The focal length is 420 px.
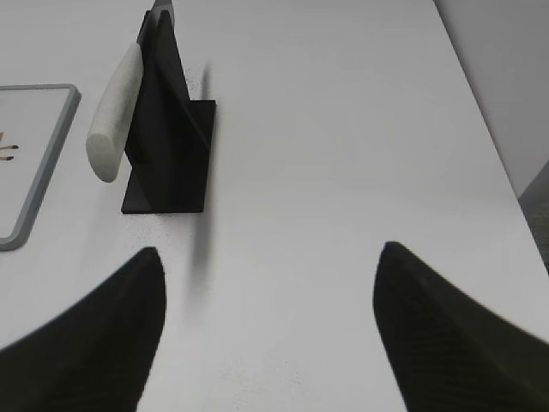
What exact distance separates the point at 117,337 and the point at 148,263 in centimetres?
2.3

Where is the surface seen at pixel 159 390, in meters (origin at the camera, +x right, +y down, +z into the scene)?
(-0.091, 0.154, 0.328)

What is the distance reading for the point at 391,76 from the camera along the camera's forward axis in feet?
1.75

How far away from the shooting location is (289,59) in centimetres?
55.5

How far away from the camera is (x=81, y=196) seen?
0.44 metres

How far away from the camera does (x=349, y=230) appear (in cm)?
40.6

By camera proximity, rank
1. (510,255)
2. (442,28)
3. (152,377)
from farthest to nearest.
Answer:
(442,28) → (510,255) → (152,377)

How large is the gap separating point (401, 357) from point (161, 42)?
35.4cm

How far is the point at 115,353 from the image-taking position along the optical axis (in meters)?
0.08

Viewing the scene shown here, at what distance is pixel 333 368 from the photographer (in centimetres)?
33.5

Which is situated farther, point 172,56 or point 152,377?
point 172,56

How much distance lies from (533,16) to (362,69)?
195mm

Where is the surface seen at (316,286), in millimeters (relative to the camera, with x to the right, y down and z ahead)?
(35, 85, 374)

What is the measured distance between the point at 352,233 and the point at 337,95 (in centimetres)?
19.1

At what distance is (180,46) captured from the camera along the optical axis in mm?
574

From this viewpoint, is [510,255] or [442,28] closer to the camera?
[510,255]

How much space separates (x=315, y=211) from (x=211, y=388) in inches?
7.23

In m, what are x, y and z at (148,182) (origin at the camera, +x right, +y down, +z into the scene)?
(-0.116, -0.007, 0.383)

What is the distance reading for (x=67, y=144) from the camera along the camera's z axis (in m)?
0.48

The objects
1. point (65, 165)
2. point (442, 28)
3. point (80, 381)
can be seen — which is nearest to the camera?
point (80, 381)

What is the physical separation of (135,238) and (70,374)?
0.35 meters

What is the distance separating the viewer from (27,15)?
0.62m

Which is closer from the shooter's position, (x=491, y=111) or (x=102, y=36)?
(x=491, y=111)
